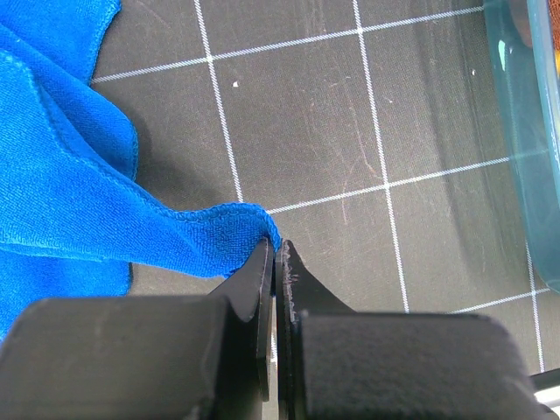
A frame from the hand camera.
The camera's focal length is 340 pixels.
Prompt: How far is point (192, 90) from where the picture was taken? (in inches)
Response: 8.9 in

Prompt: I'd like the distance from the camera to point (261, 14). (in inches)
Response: 8.9 in

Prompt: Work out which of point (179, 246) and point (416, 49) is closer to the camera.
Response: point (179, 246)

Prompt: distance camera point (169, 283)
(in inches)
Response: 9.4 in

